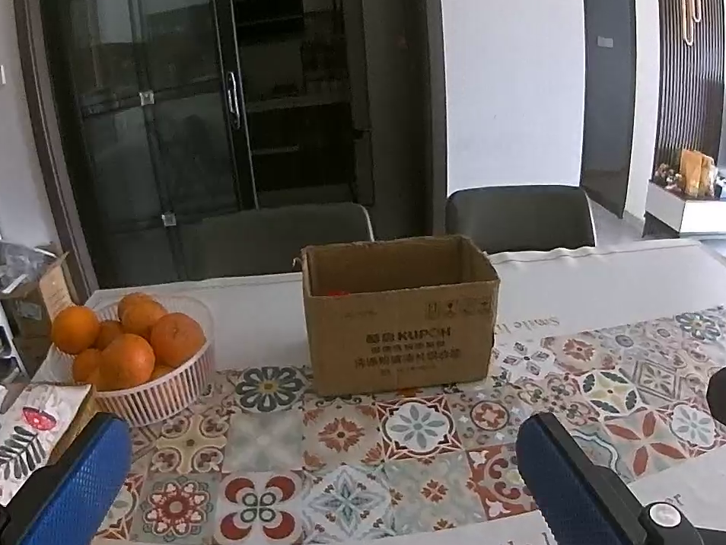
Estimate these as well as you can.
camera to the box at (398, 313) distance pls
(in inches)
about 21.2 inches

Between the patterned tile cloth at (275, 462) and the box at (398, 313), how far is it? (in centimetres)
about 22.4 centimetres

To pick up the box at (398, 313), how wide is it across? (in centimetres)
about 23.0 centimetres

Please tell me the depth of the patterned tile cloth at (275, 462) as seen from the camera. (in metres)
about 0.511 metres

